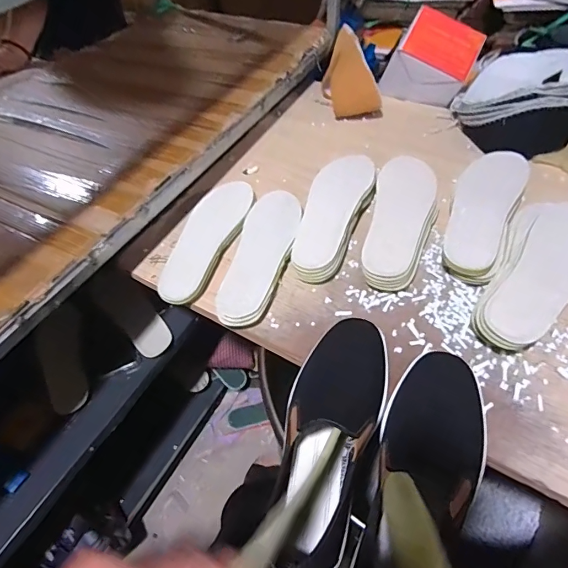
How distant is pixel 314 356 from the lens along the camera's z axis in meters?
0.480

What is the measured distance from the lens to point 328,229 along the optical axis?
0.586 meters

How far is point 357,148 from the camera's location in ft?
2.524

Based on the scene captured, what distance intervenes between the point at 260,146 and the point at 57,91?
0.420 metres

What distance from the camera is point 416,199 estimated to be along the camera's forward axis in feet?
2.016

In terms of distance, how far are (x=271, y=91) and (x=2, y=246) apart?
1.714 feet

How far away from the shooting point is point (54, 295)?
503 millimetres

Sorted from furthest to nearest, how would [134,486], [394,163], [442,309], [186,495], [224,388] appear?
[224,388], [186,495], [134,486], [394,163], [442,309]

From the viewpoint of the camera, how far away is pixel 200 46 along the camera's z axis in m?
0.942

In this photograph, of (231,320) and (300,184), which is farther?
(300,184)

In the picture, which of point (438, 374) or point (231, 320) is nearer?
point (438, 374)

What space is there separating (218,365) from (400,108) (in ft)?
2.349

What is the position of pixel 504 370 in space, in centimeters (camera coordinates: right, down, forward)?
(25.5, 10.0, 48.2)

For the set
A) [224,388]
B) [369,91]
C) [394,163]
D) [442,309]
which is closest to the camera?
[442,309]

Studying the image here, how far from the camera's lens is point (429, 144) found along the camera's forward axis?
29.54 inches

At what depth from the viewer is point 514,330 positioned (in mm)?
462

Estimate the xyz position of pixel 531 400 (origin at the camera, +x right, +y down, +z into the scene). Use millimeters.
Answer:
(273, 129, 461)

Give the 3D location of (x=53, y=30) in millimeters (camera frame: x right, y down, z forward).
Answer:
(-614, -674, 1116)

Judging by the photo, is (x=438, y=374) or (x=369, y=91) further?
(x=369, y=91)

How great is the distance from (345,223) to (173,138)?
32.9 centimetres

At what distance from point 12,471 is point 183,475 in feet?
1.548

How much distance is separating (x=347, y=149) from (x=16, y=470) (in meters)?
0.762

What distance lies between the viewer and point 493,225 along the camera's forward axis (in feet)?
1.845
